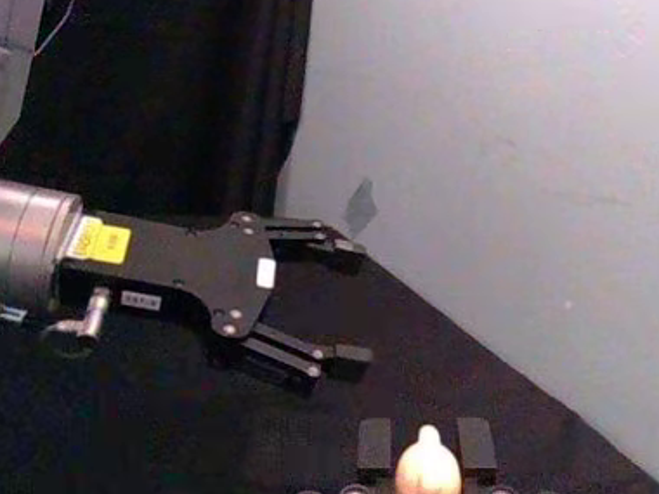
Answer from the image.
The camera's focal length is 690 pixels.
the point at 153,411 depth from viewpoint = 45.8 cm
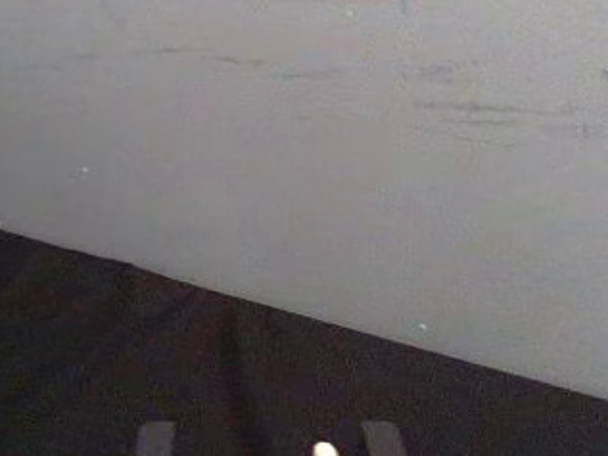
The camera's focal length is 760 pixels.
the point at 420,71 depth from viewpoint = 43.1 cm
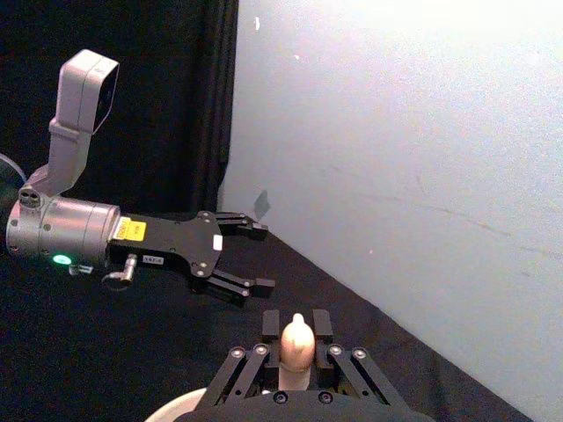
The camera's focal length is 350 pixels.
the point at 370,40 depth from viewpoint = 53.3 cm
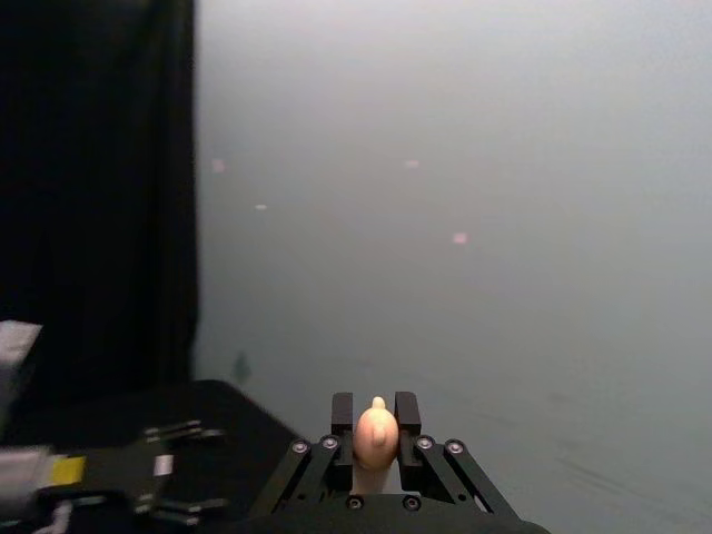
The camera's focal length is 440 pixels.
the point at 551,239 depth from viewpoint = 41.7 cm
